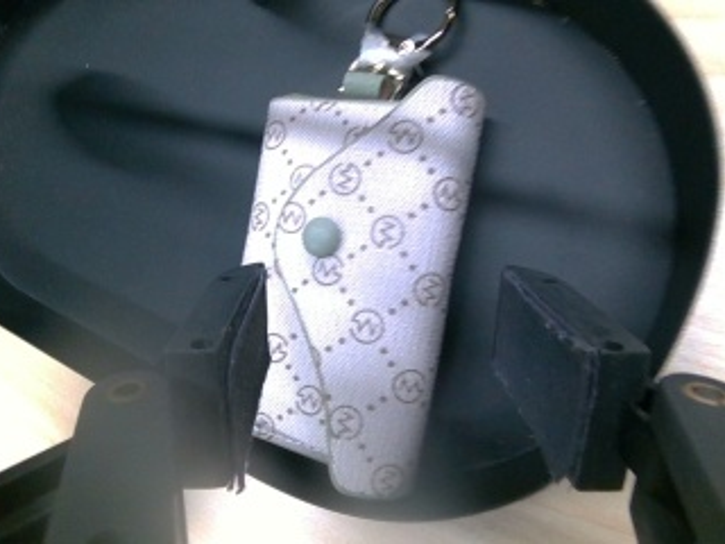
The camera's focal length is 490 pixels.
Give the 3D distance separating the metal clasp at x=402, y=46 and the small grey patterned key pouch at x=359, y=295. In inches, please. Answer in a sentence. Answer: A string stretched from the metal clasp at x=402, y=46 to the small grey patterned key pouch at x=359, y=295 would measure 3 inches.
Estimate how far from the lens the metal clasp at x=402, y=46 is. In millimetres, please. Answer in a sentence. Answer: The metal clasp at x=402, y=46 appears at a camera distance of 147 millimetres.
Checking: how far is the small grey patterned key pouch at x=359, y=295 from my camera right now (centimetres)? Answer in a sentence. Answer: Looking through the camera, the small grey patterned key pouch at x=359, y=295 is about 12 centimetres away.
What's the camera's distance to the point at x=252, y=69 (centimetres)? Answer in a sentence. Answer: From where the picture was taken, the point at x=252, y=69 is about 17 centimetres away.
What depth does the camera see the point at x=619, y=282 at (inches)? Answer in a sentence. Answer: Along the camera's viewing axis, the point at x=619, y=282 is 5 inches out.
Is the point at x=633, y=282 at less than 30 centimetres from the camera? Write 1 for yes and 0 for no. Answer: 1
